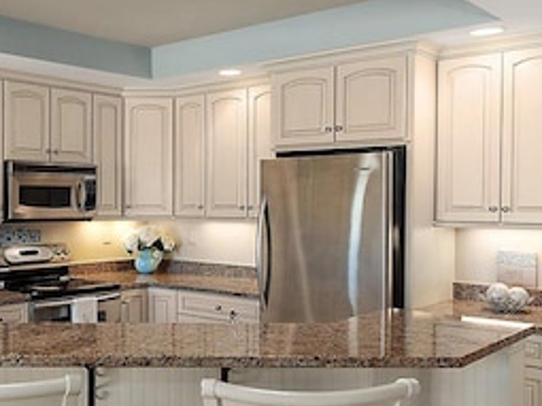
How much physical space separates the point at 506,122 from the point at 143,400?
2722 mm

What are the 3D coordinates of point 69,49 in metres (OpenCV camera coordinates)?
(-1.27, -0.96, 4.47)

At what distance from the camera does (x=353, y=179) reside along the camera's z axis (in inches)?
161

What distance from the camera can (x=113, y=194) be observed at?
16.8 feet

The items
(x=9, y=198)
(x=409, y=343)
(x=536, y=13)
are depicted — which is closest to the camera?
(x=409, y=343)

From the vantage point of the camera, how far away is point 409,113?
13.3 ft

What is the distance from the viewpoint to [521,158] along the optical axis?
401 cm

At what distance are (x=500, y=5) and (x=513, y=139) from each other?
0.86 m

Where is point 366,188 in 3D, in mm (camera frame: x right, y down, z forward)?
(489, -72, 4039)

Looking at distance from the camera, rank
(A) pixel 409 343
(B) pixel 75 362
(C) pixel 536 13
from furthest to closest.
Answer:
1. (C) pixel 536 13
2. (A) pixel 409 343
3. (B) pixel 75 362

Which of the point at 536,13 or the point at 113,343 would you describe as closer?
the point at 113,343

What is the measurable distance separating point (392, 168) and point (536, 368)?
1.20m

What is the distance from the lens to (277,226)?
170 inches

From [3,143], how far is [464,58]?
2706 millimetres

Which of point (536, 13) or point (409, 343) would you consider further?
point (536, 13)

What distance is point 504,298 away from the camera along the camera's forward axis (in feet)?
13.1

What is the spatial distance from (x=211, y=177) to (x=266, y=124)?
545 mm

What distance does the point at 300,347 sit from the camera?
2.01 metres

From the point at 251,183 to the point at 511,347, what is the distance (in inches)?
108

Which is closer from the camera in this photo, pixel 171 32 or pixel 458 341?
pixel 458 341

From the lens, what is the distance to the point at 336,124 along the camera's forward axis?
168 inches

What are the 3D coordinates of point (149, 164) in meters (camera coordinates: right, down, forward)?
(-0.88, -0.28, 5.23)

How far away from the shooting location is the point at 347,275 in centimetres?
406
